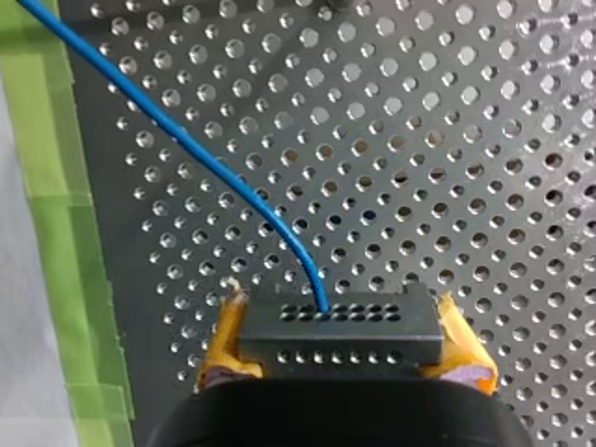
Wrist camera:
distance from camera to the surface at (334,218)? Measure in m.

Roughly 0.326 metres from the viewpoint.

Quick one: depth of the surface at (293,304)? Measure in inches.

It's 4.8 inches away.

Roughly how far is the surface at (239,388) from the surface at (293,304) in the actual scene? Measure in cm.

~4.1 centimetres

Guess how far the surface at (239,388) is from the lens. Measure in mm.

Its depth is about 82 millimetres.

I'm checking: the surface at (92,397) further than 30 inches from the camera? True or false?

False.

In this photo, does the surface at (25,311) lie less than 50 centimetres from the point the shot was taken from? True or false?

True.

